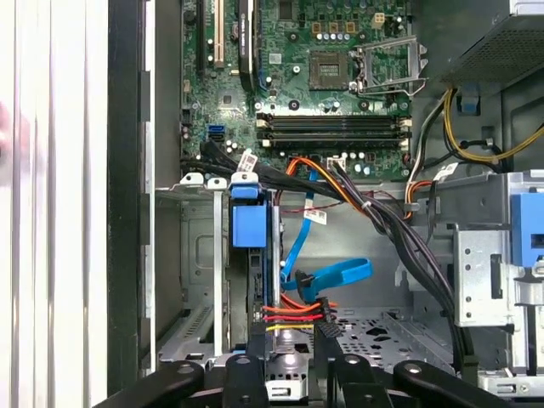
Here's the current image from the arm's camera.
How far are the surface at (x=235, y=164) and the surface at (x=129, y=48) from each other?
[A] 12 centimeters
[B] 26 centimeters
[A]
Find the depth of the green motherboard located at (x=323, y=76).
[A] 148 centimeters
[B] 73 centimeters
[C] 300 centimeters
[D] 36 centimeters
[D]
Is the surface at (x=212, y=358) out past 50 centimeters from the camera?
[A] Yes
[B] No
[B]
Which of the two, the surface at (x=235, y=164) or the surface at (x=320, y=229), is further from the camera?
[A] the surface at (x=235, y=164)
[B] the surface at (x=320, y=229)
[B]
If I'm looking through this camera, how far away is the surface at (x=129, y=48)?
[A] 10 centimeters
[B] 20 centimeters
[B]
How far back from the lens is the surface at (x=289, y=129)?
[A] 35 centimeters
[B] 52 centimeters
[A]
